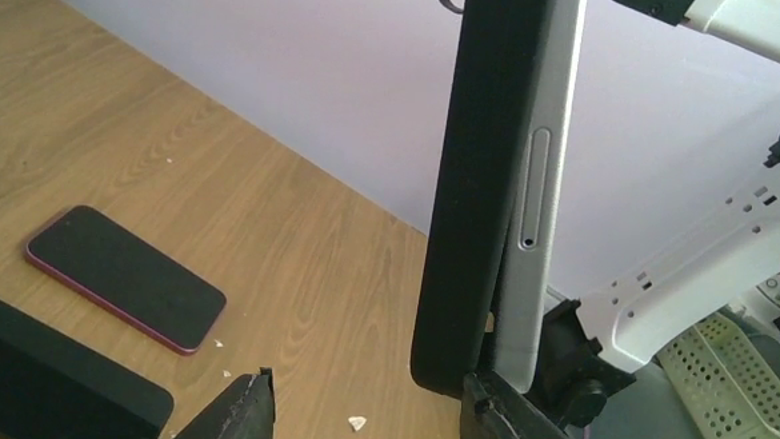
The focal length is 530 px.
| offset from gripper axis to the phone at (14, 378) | 21 cm left / 15 cm down. |
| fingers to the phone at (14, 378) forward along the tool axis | 17 cm. |
